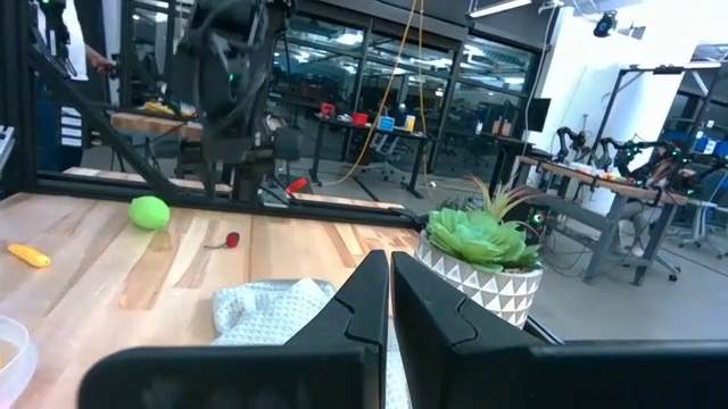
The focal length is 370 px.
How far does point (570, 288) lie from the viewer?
2866 mm

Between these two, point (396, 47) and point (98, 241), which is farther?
point (396, 47)

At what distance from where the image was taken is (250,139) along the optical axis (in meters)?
0.43

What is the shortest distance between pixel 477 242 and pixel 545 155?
365.2cm

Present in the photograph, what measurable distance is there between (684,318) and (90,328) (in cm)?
363.7

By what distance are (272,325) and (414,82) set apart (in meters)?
4.54

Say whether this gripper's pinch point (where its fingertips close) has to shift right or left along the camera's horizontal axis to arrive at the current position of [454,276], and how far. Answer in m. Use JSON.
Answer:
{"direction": "right", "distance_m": 0.079}

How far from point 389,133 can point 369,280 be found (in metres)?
3.99

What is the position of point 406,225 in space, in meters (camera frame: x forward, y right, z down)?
(0.841, 0.099, 0.052)

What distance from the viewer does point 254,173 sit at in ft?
2.35

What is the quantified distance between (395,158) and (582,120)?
2.21 m

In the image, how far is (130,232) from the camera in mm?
561

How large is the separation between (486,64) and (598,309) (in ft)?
10.43

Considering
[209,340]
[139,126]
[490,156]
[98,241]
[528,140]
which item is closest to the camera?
[209,340]

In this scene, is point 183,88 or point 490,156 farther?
point 490,156

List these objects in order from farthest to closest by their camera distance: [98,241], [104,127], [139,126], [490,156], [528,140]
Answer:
[490,156] → [528,140] → [139,126] → [104,127] → [98,241]

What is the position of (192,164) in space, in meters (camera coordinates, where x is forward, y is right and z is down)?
(0.474, -0.219, -0.049)

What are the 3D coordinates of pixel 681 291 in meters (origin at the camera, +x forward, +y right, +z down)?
(3.245, 2.827, 0.790)

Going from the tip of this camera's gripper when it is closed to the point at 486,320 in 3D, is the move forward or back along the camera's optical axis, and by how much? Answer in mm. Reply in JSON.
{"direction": "back", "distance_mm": 43}

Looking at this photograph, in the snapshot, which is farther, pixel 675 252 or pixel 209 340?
pixel 675 252

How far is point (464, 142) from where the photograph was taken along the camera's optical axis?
4.77 meters

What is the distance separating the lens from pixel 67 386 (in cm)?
28.8

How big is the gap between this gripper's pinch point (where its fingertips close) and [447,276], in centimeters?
27.1

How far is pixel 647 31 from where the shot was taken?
3.90 metres

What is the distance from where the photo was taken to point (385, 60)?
174.67 inches

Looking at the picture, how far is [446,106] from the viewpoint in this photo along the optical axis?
464.2 cm

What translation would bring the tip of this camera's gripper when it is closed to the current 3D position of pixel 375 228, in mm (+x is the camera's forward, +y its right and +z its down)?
(688, 17, 38)
